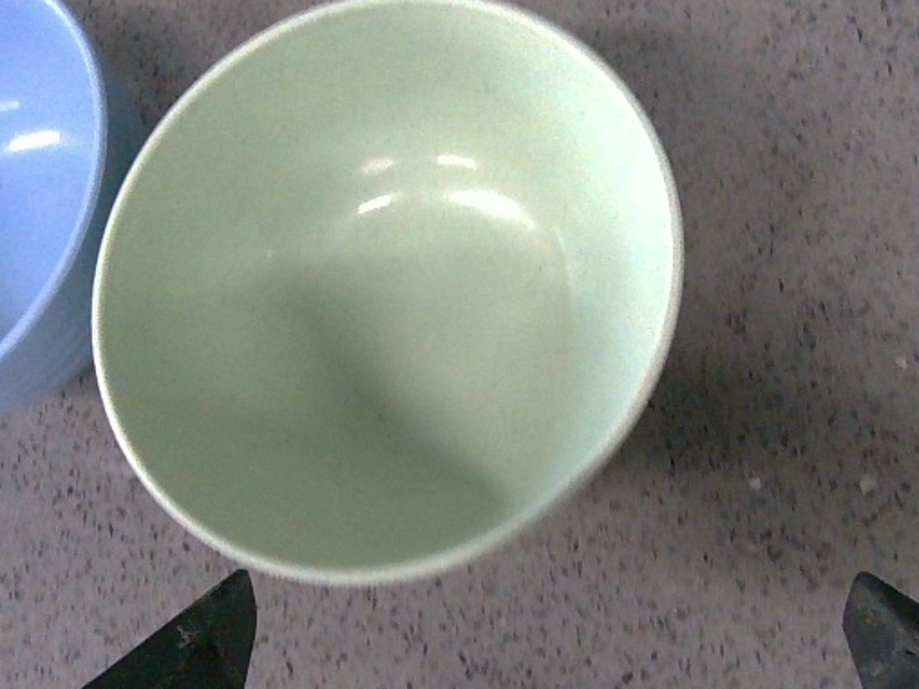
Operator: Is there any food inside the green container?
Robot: No, it's empty.
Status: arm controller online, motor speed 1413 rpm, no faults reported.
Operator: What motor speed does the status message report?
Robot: The reported motor speed is 1413 rpm.
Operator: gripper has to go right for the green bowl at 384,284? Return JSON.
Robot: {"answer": false}
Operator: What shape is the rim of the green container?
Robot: Round, like a circle.
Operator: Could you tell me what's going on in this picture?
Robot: A pale green bowl sits on a speckled grey-brown surface, with part of a blue bowl beside it on the left. The dark tips of a gripper show at the bottom edge of the view.
